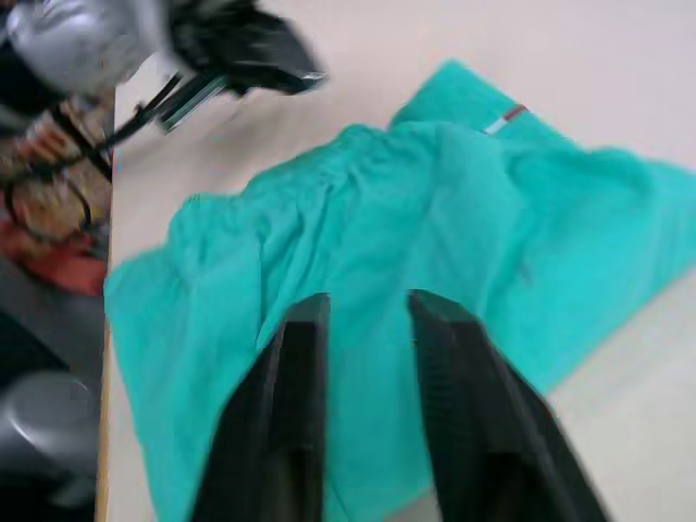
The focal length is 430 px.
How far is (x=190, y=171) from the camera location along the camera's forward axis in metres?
0.330

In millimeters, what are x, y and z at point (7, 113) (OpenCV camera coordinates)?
(-225, -95, 276)

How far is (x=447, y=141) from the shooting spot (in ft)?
0.627

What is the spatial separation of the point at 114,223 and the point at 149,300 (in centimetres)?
15.5

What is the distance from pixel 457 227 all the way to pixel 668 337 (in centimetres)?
7.8

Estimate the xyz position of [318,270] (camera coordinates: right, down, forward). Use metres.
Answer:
(-0.014, 0.005, 0.188)

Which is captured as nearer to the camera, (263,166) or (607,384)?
(607,384)

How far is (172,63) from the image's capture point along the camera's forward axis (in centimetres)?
23.4

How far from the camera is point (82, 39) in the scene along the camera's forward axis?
0.251 meters

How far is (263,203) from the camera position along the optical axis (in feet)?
0.684

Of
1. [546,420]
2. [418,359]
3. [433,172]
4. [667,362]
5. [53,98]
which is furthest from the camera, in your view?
[53,98]

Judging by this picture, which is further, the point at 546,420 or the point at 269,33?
the point at 269,33

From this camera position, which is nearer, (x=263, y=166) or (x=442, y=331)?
(x=442, y=331)

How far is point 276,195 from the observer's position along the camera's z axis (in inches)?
8.32

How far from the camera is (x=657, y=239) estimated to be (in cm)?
13.5

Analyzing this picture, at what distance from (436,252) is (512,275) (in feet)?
0.096

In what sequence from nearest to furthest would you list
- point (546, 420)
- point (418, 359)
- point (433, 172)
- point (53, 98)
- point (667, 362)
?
point (546, 420) < point (418, 359) < point (667, 362) < point (433, 172) < point (53, 98)

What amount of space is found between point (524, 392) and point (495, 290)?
0.075 metres

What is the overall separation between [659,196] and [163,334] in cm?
19.1

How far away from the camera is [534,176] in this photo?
0.568 feet

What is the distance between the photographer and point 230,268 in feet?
0.591

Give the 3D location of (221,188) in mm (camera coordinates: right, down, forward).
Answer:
(-89, -49, 299)

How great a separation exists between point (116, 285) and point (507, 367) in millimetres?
197
